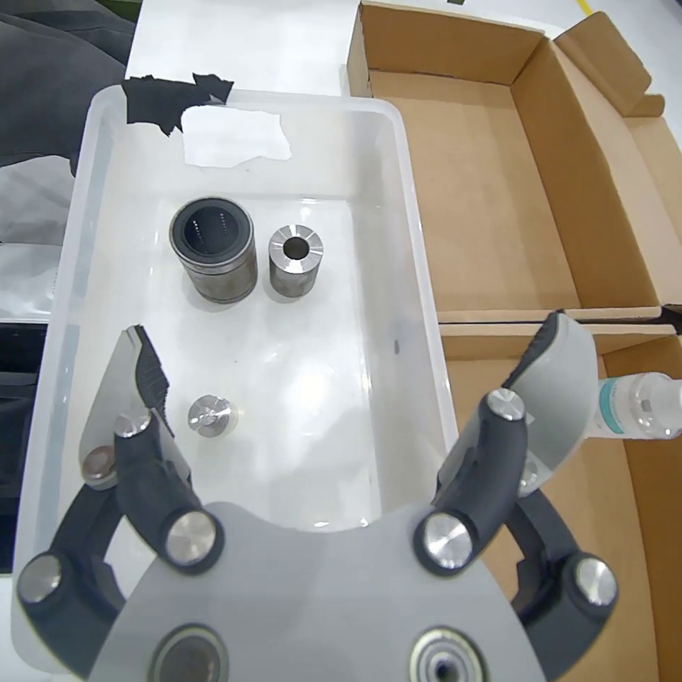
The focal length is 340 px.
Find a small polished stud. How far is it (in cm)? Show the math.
Location: (208, 416)
Endpoints: (199, 434), (225, 399)
Size in pixels = √((225 - 199)² + (434 - 399)²) = 44 px
True size ≈ 2.8 cm
Depth = focal length · true size / size in pixels = 340 · 2.8 / 44 = 21.6 cm
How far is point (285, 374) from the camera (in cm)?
26.4
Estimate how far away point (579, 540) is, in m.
0.252
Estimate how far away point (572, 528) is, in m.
0.254
